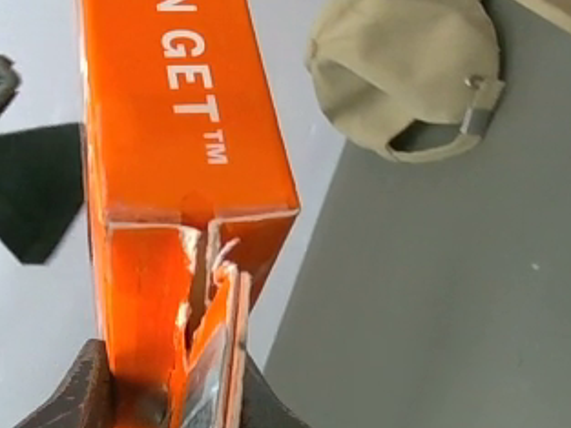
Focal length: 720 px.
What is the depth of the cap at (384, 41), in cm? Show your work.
Physical size ≈ 16.0 cm
Edge pixels: (322, 11), (499, 99)
Apparent size = √((499 - 322)² + (99 - 11)²) = 198 px
Depth = focal length · physical size / apparent size = 720 · 16.0 / 198 = 58.2 cm
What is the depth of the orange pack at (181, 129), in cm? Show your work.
Physical size ≈ 2.5 cm
Edge pixels: (88, 136), (276, 122)
Apparent size = √((276 - 88)² + (136 - 122)²) = 189 px
Depth = focal length · physical size / apparent size = 720 · 2.5 / 189 = 9.5 cm
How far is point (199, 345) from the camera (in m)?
0.089
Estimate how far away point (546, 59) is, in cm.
51.5
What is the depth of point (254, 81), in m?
0.099
